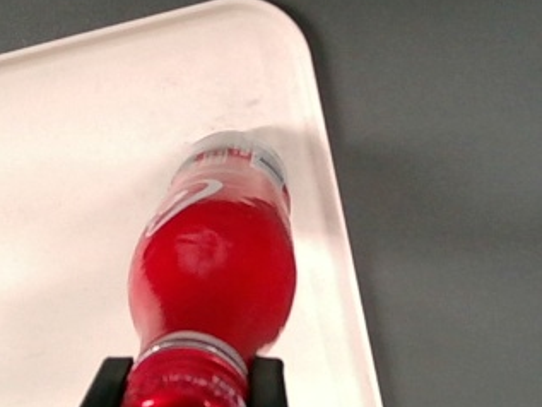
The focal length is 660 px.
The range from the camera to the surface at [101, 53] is 315 mm.
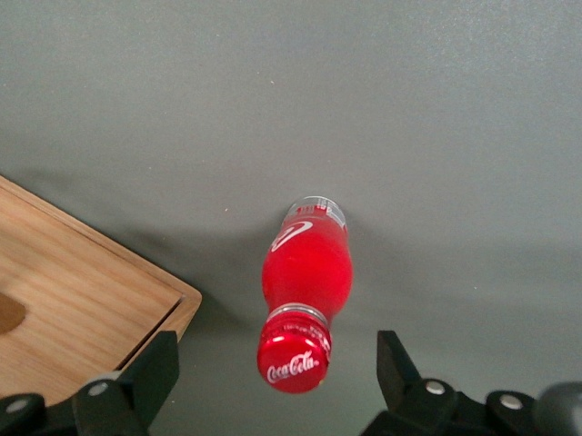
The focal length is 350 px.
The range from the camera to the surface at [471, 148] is 278 mm.
